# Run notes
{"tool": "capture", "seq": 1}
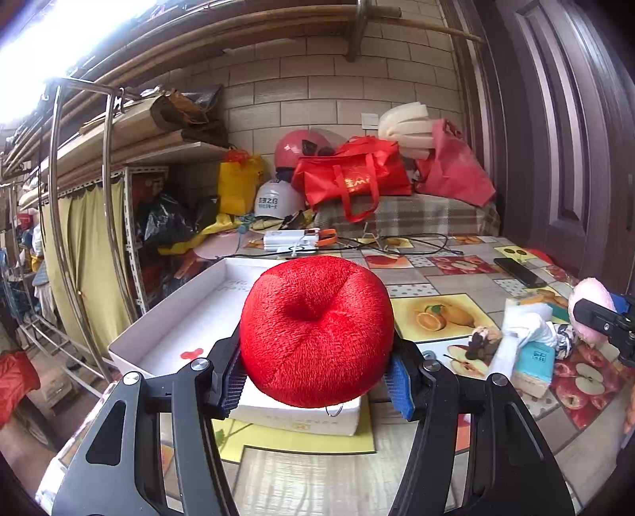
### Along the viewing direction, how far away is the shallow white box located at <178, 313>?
12.0 in

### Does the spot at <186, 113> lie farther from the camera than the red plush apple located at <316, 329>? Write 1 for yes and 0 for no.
1

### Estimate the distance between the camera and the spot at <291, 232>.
26.3 in

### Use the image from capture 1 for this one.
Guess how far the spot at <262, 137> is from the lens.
42.4 in

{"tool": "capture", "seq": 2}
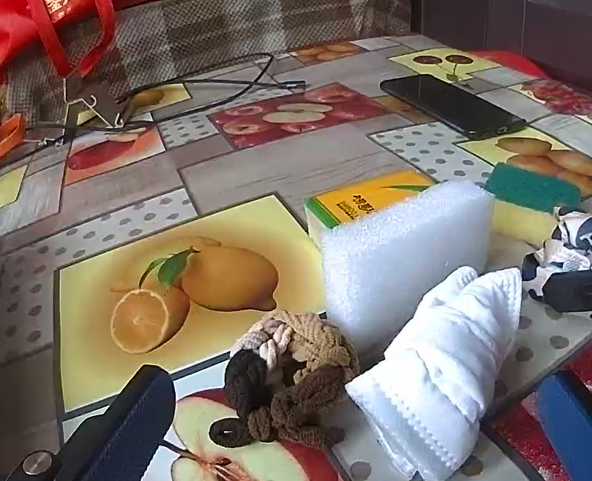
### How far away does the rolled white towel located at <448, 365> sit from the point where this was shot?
5.0 in

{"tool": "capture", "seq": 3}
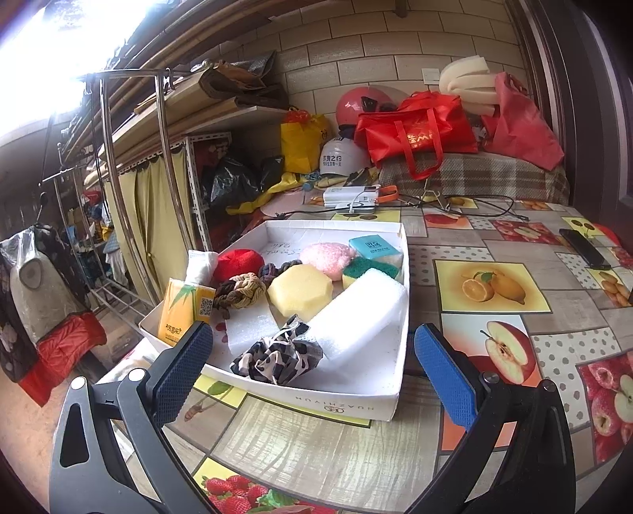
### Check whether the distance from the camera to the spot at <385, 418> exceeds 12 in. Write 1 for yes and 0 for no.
0

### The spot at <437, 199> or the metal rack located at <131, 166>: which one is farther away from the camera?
the metal rack located at <131, 166>

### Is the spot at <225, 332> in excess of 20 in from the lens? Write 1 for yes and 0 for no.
0

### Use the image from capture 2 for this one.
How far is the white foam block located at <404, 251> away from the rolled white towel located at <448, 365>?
2.2 in

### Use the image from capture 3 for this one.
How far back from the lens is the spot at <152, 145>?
33.8 in

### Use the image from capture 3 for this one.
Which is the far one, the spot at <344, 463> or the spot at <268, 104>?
the spot at <268, 104>

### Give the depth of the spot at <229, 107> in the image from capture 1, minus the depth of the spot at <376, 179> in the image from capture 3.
6.8 in

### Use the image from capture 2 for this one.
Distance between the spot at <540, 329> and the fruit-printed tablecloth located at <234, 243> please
6.9 in

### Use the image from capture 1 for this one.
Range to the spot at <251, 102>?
40.1 in

